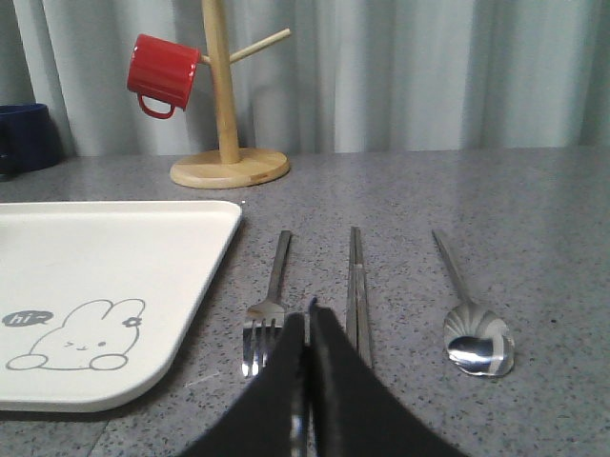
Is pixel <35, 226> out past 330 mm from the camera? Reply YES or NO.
YES
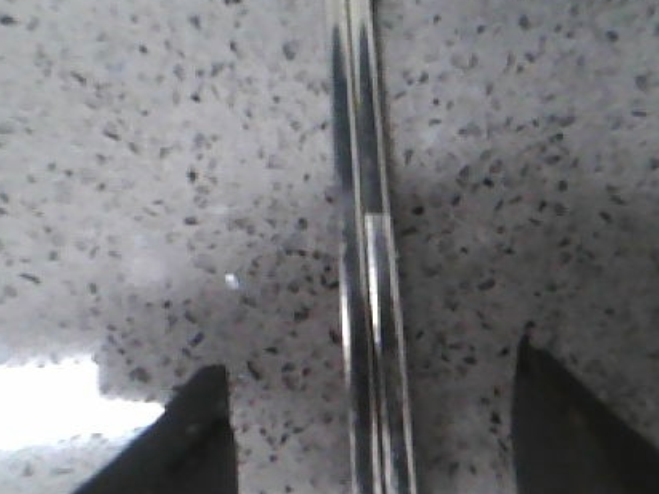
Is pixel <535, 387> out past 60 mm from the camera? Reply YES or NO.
YES
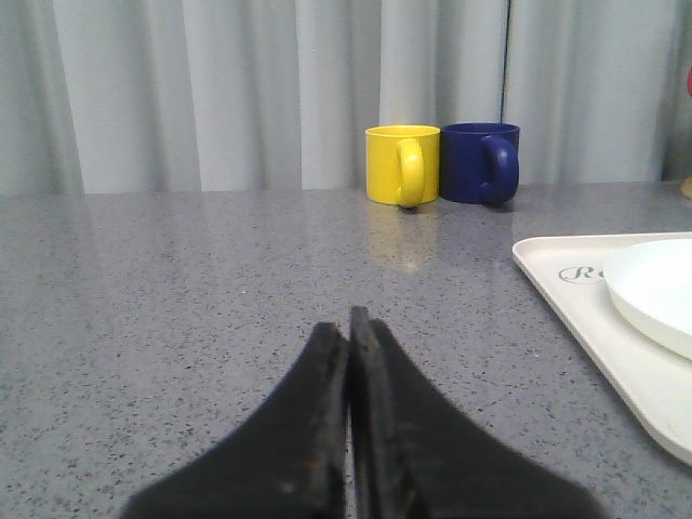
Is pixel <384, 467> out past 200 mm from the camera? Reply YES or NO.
NO
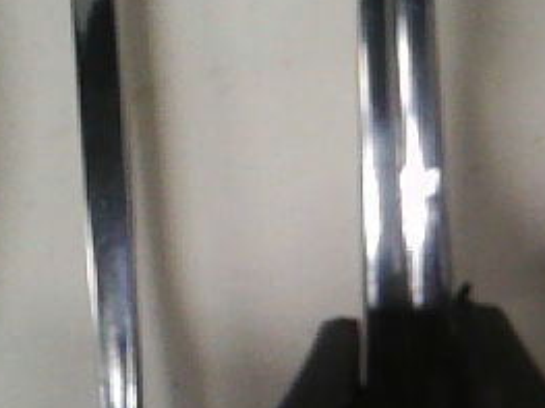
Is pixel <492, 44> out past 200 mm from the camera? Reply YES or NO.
NO
